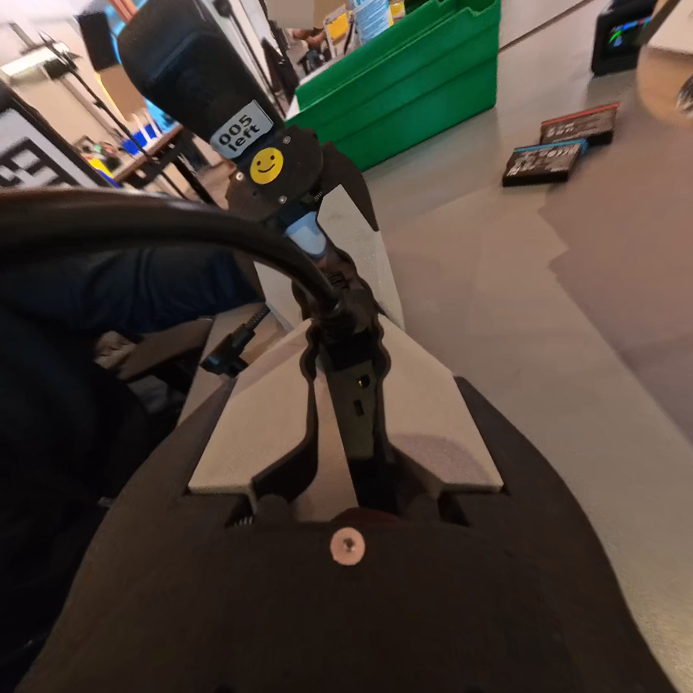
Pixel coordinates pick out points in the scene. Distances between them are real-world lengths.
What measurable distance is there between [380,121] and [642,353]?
0.392 meters

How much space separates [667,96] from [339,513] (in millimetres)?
257

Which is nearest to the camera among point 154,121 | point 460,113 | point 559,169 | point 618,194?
point 618,194

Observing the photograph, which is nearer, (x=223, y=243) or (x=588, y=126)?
(x=223, y=243)

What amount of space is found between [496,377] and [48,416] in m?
0.434

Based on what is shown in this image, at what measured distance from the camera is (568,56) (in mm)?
363

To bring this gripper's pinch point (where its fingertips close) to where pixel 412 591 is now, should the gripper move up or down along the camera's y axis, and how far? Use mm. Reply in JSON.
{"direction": "down", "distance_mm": 52}

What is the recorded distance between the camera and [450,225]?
10.70 inches

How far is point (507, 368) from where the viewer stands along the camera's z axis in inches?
6.76

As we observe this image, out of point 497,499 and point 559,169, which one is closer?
point 497,499

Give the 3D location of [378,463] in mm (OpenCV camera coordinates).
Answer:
(15, 53, 132)

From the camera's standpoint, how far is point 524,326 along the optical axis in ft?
0.597

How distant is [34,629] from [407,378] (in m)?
0.433

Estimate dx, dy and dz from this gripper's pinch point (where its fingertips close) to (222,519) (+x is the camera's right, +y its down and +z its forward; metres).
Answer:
(-0.024, 0.048, -0.096)

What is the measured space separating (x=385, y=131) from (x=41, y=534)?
592mm

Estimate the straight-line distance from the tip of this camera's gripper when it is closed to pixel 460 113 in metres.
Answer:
0.392

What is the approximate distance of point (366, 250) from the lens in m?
0.170

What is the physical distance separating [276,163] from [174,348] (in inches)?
16.95

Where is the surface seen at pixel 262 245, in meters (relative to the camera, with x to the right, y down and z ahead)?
(-0.020, -0.025, 0.070)

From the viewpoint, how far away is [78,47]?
3604mm

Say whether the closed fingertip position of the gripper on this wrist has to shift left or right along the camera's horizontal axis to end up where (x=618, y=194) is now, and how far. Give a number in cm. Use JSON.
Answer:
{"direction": "right", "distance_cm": 19.6}

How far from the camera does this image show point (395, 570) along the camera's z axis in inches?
1.85

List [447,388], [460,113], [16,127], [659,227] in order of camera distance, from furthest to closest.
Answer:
[16,127], [460,113], [659,227], [447,388]

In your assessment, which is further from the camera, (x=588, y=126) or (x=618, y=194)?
(x=588, y=126)

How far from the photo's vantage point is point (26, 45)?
325.6 centimetres

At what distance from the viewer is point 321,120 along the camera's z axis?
0.374 meters

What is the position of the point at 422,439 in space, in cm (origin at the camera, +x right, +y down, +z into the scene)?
(1.9, 2.3, 7.3)
